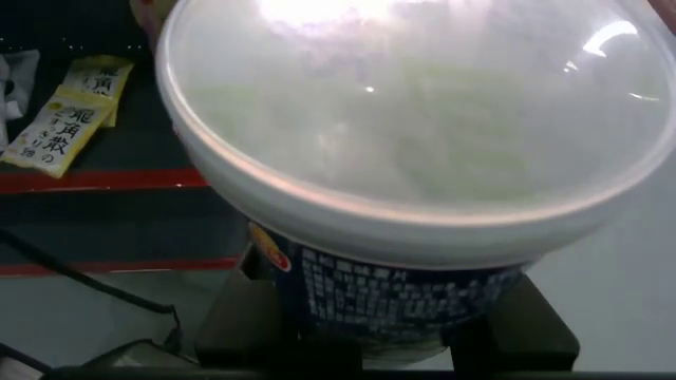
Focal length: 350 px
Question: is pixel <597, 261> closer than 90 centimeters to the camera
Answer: no

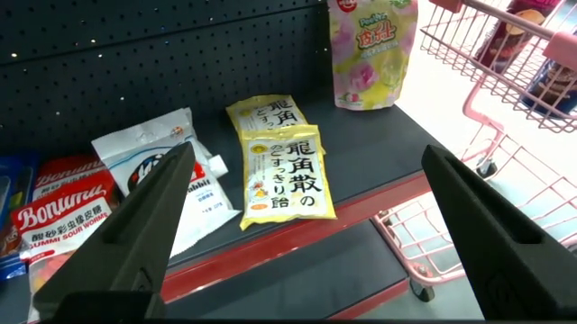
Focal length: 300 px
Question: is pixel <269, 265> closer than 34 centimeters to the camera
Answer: no

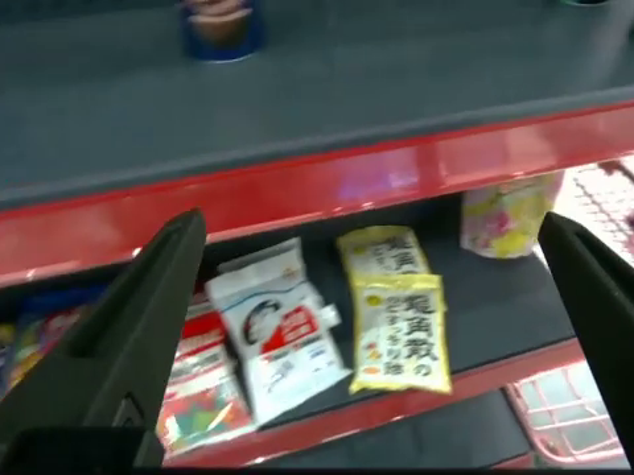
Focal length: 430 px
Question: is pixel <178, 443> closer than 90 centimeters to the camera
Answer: yes

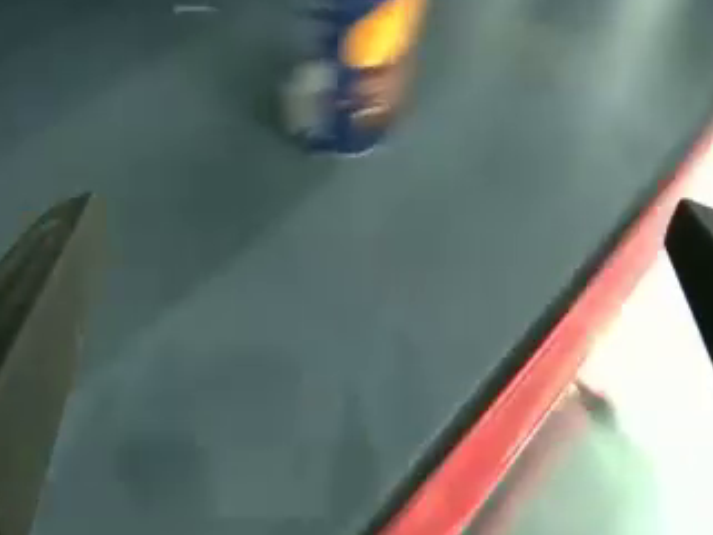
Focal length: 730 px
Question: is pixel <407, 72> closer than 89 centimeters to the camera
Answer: yes

